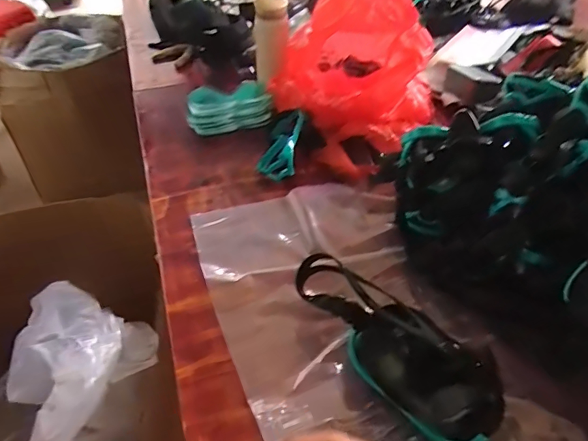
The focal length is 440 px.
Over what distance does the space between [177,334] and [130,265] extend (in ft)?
1.844

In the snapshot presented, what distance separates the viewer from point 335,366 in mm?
492

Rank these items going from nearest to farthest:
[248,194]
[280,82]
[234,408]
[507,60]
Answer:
[234,408], [248,194], [280,82], [507,60]

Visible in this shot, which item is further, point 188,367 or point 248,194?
point 248,194

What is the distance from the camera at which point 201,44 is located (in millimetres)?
1071

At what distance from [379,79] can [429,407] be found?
1.671ft

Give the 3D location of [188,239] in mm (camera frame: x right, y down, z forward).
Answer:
(-156, 28, 647)

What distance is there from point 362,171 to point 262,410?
16.30 inches

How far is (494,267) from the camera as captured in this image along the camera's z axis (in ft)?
1.777

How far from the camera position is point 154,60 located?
106.5cm

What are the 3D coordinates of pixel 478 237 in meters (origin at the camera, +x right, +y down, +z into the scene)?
(0.239, 0.022, 0.569)

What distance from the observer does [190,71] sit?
40.26 inches

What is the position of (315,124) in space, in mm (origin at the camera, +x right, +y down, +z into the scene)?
(38, -169, 769)

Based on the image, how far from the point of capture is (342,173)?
2.410ft

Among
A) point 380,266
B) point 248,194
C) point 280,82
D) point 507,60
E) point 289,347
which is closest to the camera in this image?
point 289,347

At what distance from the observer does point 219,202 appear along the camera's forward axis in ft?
2.297

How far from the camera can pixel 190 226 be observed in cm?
66.3

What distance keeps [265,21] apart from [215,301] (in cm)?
54.4

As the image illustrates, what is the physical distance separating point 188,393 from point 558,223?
0.454 meters

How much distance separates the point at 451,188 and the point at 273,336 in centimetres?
31.0

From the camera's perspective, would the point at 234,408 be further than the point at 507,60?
No

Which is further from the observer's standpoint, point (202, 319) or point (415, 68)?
point (415, 68)

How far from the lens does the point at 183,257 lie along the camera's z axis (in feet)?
2.018
